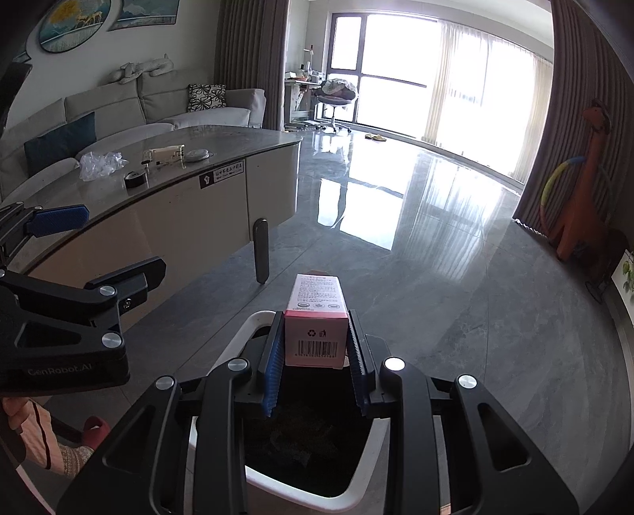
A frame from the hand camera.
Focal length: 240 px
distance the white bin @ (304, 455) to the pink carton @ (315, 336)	36.1 centimetres.
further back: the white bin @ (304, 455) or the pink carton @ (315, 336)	The white bin.
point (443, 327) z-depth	64.8 centimetres.
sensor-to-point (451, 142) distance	285.4 centimetres.
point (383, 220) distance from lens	114.0 centimetres.
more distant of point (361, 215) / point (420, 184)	Point (420, 184).
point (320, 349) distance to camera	10.4 centimetres.
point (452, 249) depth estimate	100.2 centimetres.
